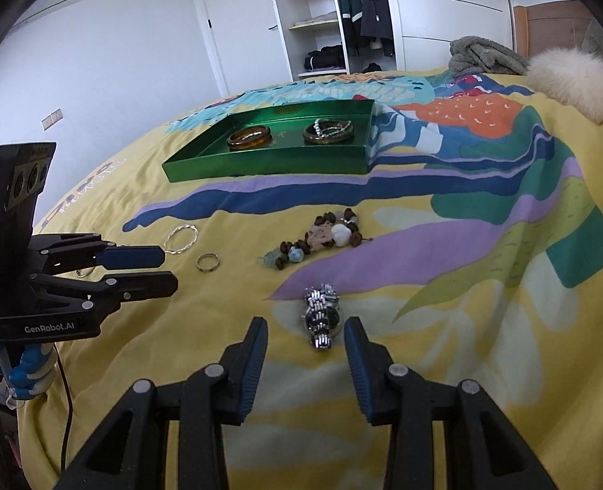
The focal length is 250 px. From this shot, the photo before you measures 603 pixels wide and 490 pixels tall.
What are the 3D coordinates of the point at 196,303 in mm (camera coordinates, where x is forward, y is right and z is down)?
(170, -78, 43)

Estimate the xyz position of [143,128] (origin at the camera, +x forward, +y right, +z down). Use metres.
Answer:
(1.627, -1.328, -0.996)

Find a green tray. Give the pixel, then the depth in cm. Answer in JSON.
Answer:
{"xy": [270, 162], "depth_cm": 27.6}

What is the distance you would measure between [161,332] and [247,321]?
2.87 inches

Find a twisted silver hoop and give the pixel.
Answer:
[181, 238]

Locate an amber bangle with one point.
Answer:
[249,138]

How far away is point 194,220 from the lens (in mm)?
249

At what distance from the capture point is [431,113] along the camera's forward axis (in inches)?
13.14

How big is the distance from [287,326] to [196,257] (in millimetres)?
115

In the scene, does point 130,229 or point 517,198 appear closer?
point 517,198

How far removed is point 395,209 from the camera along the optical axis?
0.189 m

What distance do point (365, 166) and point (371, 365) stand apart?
0.685 ft

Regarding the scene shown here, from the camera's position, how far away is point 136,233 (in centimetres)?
26.7

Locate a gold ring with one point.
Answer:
(207, 262)

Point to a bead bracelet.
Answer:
(318, 239)

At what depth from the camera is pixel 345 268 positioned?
6.31 inches

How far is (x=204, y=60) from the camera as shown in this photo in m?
1.926

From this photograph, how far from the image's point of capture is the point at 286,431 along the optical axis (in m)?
0.095

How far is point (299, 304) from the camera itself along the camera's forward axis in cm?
15.1

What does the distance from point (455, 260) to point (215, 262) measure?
18.1 centimetres

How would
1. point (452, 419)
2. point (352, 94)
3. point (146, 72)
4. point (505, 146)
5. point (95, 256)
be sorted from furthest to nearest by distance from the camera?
point (146, 72)
point (352, 94)
point (505, 146)
point (95, 256)
point (452, 419)

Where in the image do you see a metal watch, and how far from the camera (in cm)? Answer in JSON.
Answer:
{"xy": [321, 319], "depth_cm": 13.1}

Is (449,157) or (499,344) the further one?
(449,157)
